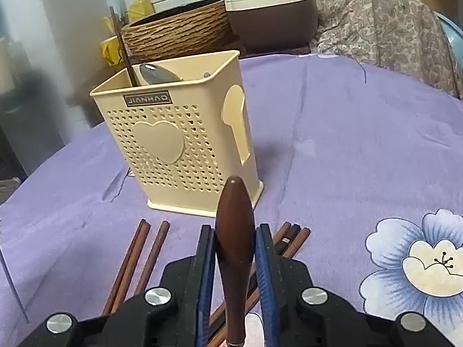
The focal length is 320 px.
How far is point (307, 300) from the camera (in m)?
0.077
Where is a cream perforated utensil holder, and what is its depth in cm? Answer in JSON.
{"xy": [176, 138], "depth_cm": 28.7}
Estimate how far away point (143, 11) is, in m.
1.175
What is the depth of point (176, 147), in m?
0.294
